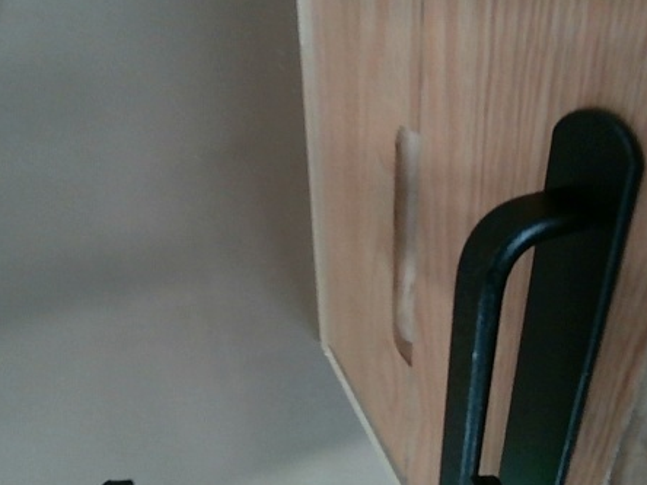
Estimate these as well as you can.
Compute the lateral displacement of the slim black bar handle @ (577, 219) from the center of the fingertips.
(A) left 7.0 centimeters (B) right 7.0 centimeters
(B) right 7.0 centimeters
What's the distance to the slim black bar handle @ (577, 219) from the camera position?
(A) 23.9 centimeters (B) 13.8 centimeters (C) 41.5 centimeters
(B) 13.8 centimeters
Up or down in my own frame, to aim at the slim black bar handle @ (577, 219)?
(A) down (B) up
(B) up
